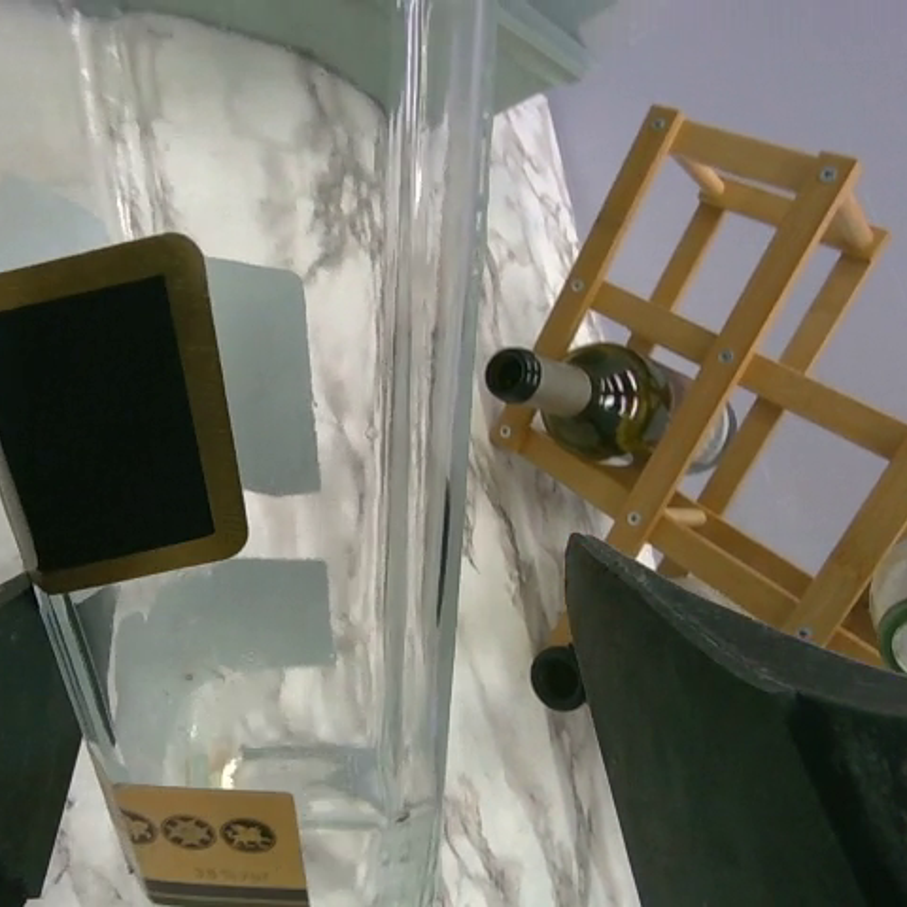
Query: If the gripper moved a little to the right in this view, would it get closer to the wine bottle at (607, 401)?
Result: Yes.
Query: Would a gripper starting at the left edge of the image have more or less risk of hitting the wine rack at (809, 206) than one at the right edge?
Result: Less.
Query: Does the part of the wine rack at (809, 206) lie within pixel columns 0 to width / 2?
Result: No.
